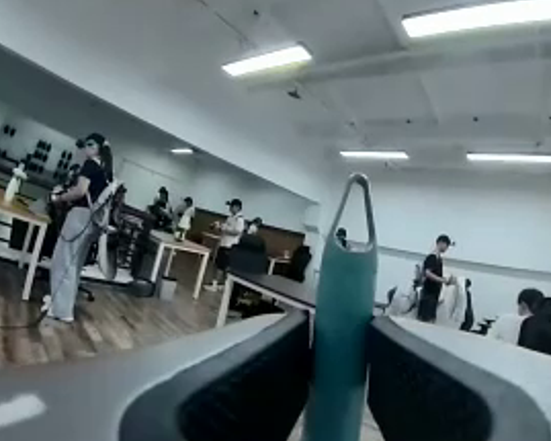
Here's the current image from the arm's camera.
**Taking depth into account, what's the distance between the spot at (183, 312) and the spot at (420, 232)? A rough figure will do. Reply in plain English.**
The spot at (420, 232) lies at a distance from the spot at (183, 312) of about 164 inches.

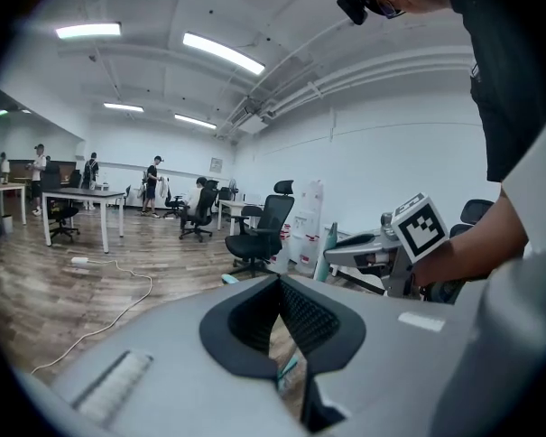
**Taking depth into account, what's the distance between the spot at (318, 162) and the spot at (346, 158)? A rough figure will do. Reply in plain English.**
The spot at (346, 158) lies at a distance from the spot at (318, 162) of about 20 inches.

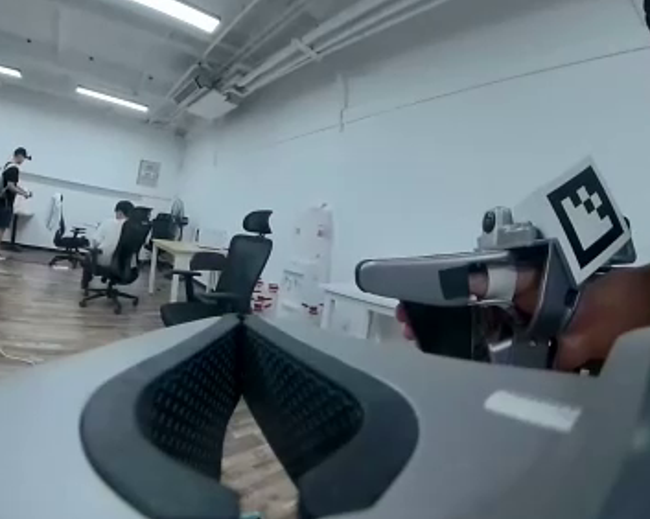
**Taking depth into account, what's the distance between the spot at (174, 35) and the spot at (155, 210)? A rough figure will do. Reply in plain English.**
The spot at (155, 210) lies at a distance from the spot at (174, 35) of about 149 inches.

